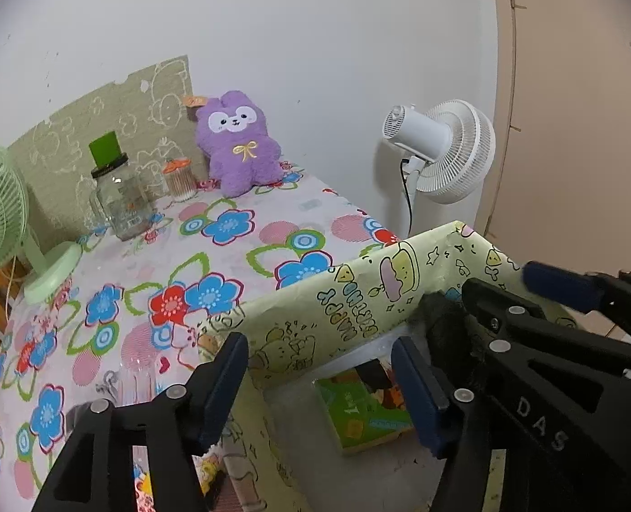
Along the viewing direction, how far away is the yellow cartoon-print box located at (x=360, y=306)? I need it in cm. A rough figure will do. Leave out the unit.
18

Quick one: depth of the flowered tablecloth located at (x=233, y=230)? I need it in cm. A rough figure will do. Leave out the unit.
38

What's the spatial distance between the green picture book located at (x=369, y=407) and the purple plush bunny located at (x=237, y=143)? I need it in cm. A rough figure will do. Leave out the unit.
44

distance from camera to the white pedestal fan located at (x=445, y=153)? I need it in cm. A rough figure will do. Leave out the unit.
59

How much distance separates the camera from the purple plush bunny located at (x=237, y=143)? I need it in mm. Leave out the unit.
443

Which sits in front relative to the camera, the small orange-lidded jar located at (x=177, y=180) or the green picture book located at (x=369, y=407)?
green picture book

